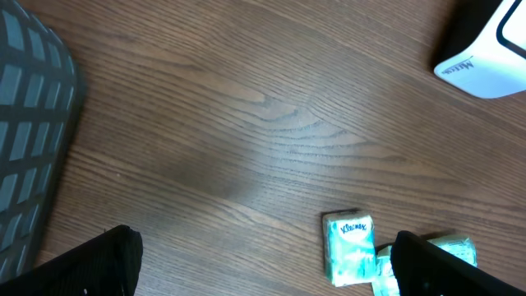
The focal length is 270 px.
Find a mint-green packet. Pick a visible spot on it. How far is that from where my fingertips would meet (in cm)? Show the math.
Where the fingertips would meet: pixel (261, 243), depth ≈ 9.5 cm
Mint-green packet: pixel (348, 225), depth ≈ 28.6 cm
Ahead = object depth − fingertip depth = 28.6 − 9.5 = 19.1 cm
Right of the fingertips ≈ 9.1 cm
Down from the fingertips ≈ 4.8 cm
Total distance = √(ahead² + right² + down²) = √(19.1² + 9.1² + 4.8²) = 21.7 cm
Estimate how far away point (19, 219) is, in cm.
20.5
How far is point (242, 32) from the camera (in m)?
0.286
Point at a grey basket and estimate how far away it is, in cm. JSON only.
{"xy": [41, 90], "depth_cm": 18.4}
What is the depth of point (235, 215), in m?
0.296
